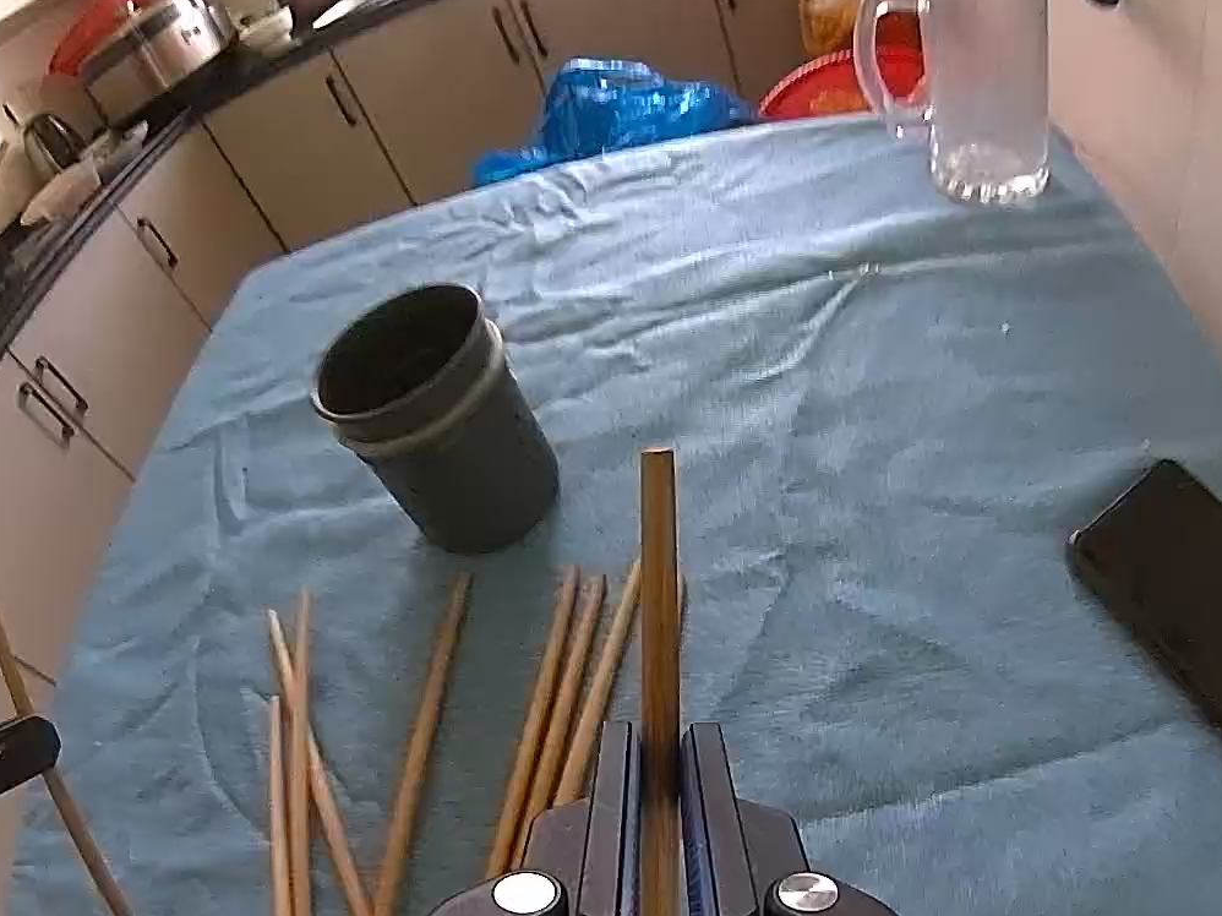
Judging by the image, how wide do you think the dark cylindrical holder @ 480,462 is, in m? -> That'd be about 0.069 m.
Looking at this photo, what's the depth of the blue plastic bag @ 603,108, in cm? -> It's 79.4 cm away.
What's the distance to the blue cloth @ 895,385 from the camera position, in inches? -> About 13.4 in from the camera.
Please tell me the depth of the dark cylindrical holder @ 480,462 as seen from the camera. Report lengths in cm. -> Maybe 30.5 cm.
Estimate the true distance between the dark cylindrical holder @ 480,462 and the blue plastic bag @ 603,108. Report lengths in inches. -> Estimated: 27.4 in.
